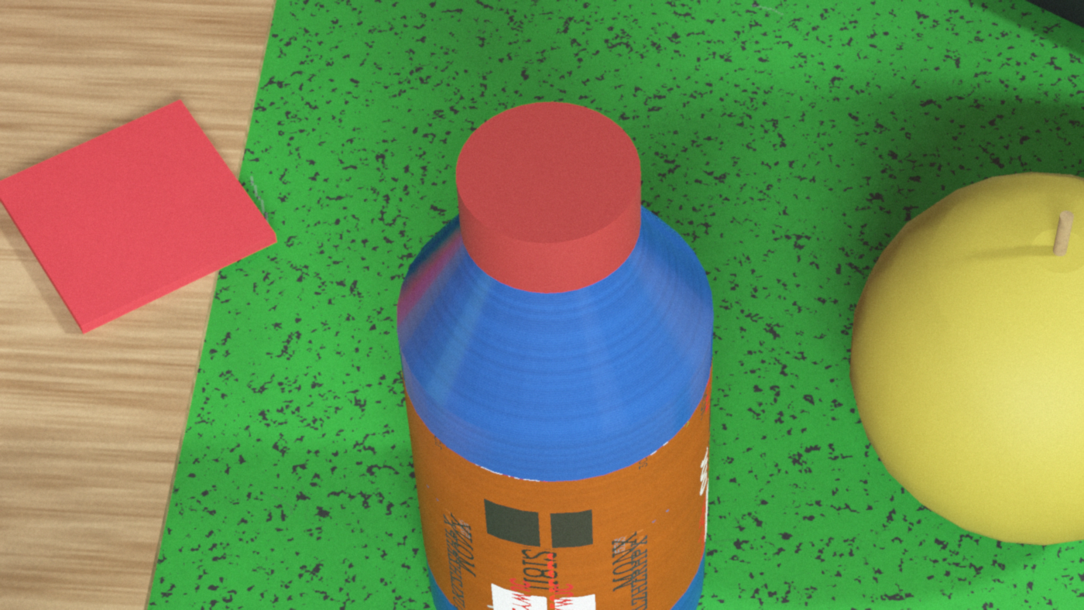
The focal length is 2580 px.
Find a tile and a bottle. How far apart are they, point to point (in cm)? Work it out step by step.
Tile: pixel (133, 215), depth ≈ 56.6 cm
Bottle: pixel (558, 378), depth ≈ 42.6 cm
Difference in the image plane ≈ 9.8 cm
Depth difference = 56.6 − 42.6 = 14.0 cm
Straight-line distance = √(difference in the image plane² + depth difference²) = √(9.8² + 14.0²) = 17.1 cm
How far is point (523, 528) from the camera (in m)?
0.453
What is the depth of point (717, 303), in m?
0.553
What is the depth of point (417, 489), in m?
0.482
